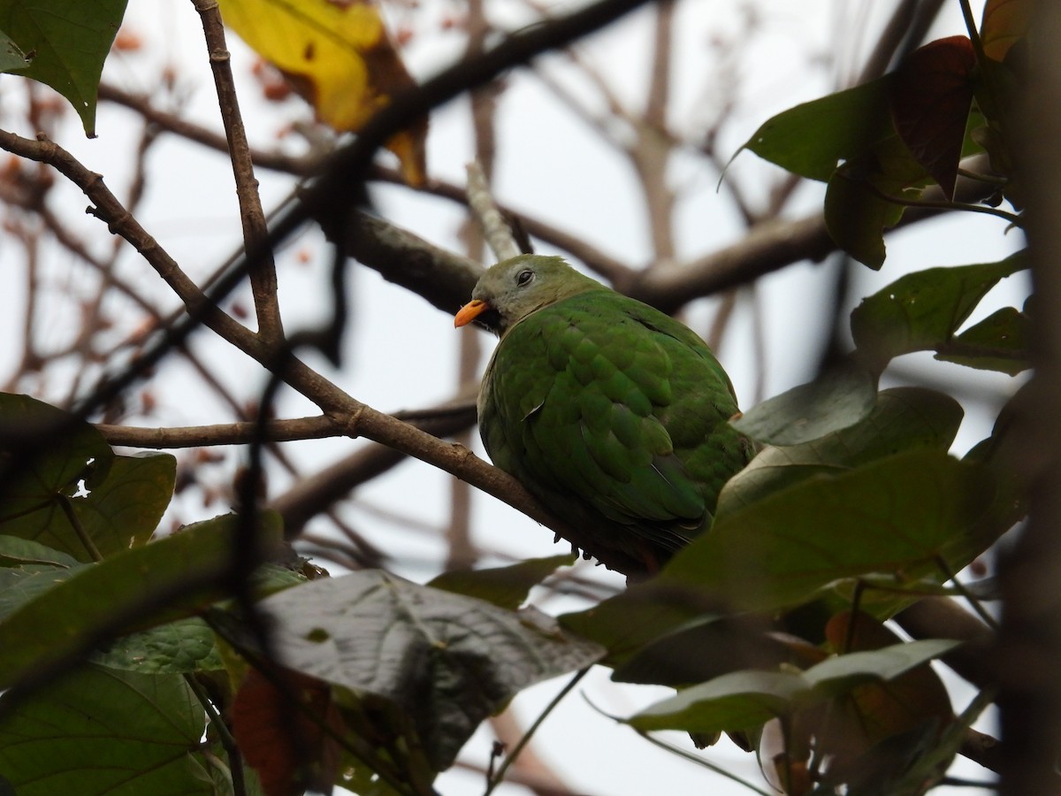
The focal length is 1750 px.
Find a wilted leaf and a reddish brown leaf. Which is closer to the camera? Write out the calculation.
Wilted leaf: at (419, 651), depth ≈ 62.4 cm
Reddish brown leaf: at (934, 104), depth ≈ 76.0 cm
Depths: 62.4 < 76.0
Closer: wilted leaf
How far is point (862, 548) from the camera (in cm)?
62.3
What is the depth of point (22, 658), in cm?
64.1
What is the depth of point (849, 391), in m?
0.69
